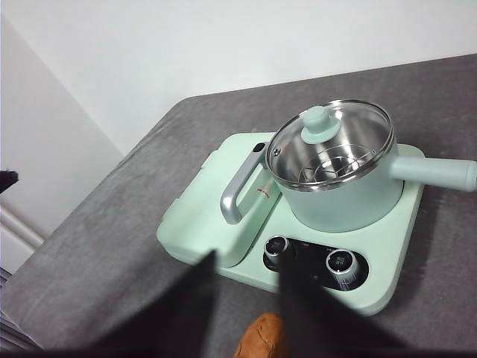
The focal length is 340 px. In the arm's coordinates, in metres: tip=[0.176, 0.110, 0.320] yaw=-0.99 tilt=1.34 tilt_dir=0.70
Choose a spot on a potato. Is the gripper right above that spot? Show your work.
Potato: at (262, 338)
Where the gripper would land: below the picture
Offset right in the picture ≈ -0.104 m
Offset up in the picture ≈ 0.119 m
Picture right, in the arm's axes = (cos(yaw), sin(yaw)) = (cos(-0.99), sin(-0.99)) = (0.549, -0.836)
Picture up, in the arm's axes = (-sin(yaw), cos(yaw)) = (0.836, 0.549)
Move = offset right × picture right + offset up × picture up = -0.104 × (0.549, -0.836) + 0.119 × (0.836, 0.549) = (0.042, 0.152) m
Target = tip + move = (0.176, 0.110) + (0.042, 0.152) = (0.218, 0.262) m
Distance to move = √(0.042² + 0.152²) = 0.158 m
Lined up (within 0.02 m)? 0.158 ≥ 0.02, so no
